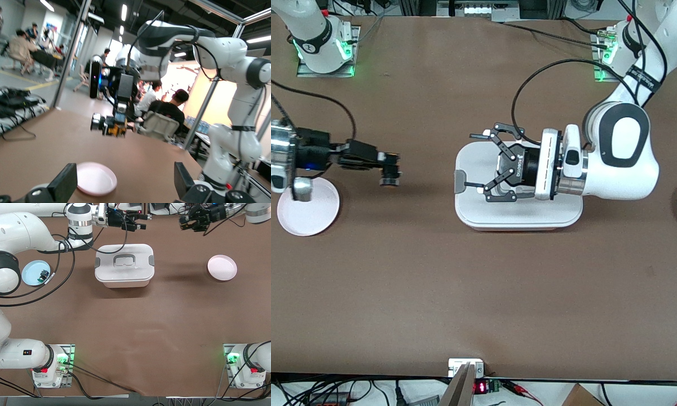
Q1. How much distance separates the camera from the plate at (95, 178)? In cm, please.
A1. 69.4 centimeters

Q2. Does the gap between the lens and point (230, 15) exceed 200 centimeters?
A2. no

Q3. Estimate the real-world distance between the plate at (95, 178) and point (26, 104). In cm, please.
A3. 77.4 centimeters

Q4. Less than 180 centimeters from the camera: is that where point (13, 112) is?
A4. yes

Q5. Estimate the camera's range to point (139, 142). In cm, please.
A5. 130.6 centimeters

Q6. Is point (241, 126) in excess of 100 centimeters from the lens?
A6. no

